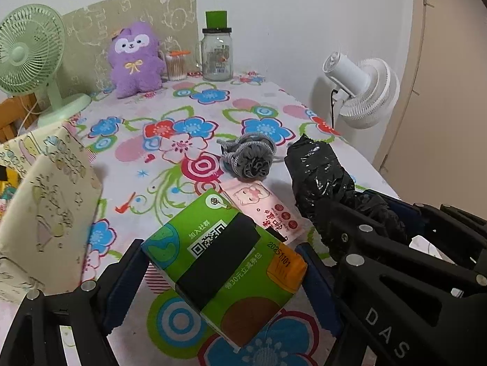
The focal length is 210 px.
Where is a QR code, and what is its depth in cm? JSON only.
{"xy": [203, 242], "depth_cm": 10.4}
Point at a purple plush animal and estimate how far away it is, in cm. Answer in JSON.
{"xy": [134, 60], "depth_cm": 41.7}
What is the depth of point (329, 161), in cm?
13.6
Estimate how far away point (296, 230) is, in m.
0.185
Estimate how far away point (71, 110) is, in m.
0.415
